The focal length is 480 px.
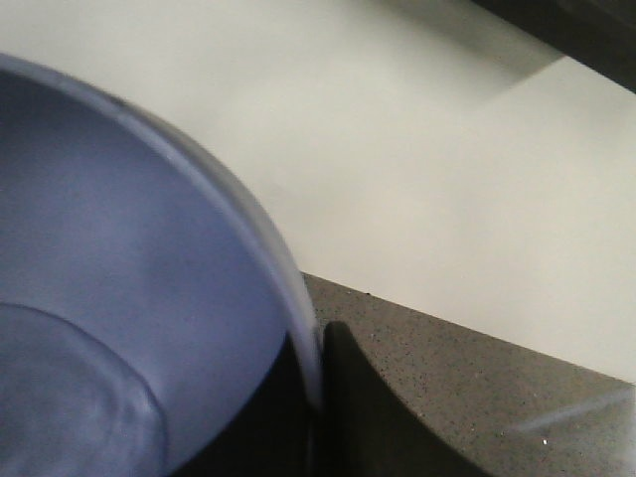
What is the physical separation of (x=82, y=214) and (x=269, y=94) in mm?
191

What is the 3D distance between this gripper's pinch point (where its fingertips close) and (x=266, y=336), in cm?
2.2

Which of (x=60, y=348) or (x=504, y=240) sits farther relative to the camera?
(x=504, y=240)

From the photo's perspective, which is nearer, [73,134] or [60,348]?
[73,134]

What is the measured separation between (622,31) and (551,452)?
433mm

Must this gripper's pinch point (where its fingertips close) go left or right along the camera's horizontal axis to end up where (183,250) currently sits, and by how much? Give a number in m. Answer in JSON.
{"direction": "left", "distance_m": 0.041}

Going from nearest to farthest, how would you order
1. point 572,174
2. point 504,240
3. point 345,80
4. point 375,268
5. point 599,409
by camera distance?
point 345,80 → point 572,174 → point 504,240 → point 375,268 → point 599,409

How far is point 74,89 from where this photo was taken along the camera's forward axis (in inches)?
4.27

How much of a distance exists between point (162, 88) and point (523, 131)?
0.785ft

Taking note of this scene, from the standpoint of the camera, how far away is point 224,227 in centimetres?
13.0

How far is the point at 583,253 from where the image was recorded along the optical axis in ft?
1.42

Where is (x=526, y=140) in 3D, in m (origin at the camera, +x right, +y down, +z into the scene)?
(0.140, -0.060, 0.334)

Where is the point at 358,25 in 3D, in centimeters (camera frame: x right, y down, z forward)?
(2.0, -11.4, 27.4)

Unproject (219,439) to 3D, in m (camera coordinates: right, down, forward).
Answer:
(-0.015, 0.031, 0.071)

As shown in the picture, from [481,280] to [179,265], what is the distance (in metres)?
0.39

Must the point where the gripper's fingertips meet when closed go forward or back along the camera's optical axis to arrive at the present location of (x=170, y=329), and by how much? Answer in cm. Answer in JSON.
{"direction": "forward", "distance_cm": 3.4}

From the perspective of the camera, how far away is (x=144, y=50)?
0.29m

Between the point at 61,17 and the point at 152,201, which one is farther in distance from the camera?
the point at 61,17

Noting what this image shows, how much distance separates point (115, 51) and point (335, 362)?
0.27 m

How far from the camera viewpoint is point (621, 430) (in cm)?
54.3

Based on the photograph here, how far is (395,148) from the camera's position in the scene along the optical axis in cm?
34.5

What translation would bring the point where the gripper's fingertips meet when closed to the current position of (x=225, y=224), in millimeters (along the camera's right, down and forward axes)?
(-26, -33, 12)

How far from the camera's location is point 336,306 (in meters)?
0.47

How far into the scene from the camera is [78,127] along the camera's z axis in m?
0.12

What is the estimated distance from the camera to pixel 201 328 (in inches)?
5.75

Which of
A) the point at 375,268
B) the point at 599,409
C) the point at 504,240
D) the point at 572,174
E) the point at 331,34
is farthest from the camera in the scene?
the point at 599,409

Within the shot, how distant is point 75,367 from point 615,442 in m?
0.58
